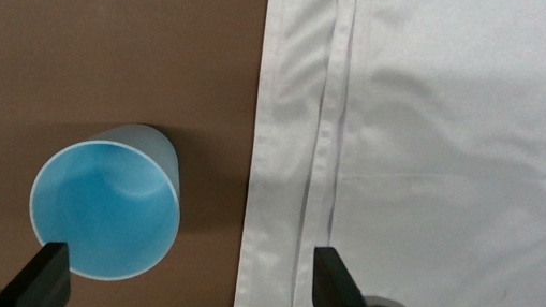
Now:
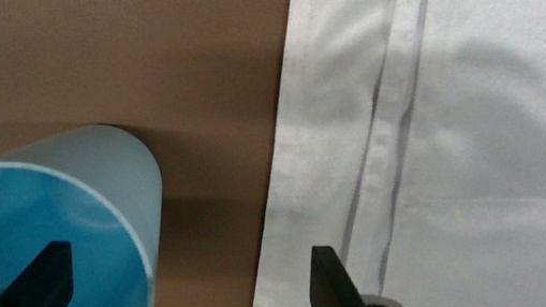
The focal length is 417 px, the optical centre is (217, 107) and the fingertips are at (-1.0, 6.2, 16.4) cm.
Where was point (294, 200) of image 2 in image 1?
[268, 175]
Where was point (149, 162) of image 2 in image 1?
[171, 149]
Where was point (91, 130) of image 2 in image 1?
[131, 127]
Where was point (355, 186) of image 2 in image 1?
[309, 165]
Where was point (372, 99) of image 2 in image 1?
[319, 106]
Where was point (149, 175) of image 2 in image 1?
[172, 157]
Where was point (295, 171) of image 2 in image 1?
[268, 155]
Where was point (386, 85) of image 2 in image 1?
[327, 97]
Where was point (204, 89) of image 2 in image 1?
[207, 99]
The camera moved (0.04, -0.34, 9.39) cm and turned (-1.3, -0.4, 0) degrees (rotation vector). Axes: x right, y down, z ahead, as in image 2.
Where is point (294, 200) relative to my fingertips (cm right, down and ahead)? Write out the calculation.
In image 1: (268, 175)
Lens distortion: small
With the camera's turn undone = (268, 175) rotated by (1.3, 0.4, 0) degrees = (271, 165)
Shift in y = 165 - 200 = -35 px
Pixels from centre = 165 - 107 = 58 px
Depth = (focal length * move down - pixels from centre * move ahead) / shift = (417 * (-0.34) - 58 * 9.39) / (-35) = (-141.78 - 544.62) / (-35) = -686.4 / (-35) = 19.6 cm
Right of the camera = (x - centre x) * depth / focal length = (294 - 217) * 19.6 / 417 = 3.6 cm
Down from the camera = (y - centre y) * depth / focal length = (200 - 107) * 19.6 / 417 = 4.4 cm
From the fingertips = (right, down, depth) - fingertips = (3.6, 4.4, 19.6) - (-1.0, 6.2, 16.4) = (4.6, -1.8, 3.2) cm
Between the fingers? no
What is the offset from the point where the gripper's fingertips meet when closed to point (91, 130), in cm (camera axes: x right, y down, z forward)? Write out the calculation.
In image 1: (131, 127)
Lens distortion: small
With the camera's turn undone = (131, 127) rotated by (1.3, 0.4, 0) degrees = (134, 118)
Shift in x = 134 - 91 = 43 px
Pixels from centre = 134 - 217 = -83 px
Depth = (focal length * move right - pixels from centre * move ahead) / shift = (417 * 0.04 - (-83) * 9.39) / 43 = (16.68 - (-779.37)) / 43 = 796.05 / 43 = 18.5 cm
Right of the camera = (x - centre x) * depth / focal length = (91 - 217) * 18.5 / 417 = -5.6 cm
Down from the camera = (y - centre y) * depth / focal length = (130 - 107) * 18.5 / 417 = 1.0 cm
From the fingertips = (right, down, depth) - fingertips = (-5.6, 1.0, 18.5) - (-1.0, 6.2, 16.4) = (-4.6, -5.2, 2.1) cm
Between the fingers? no
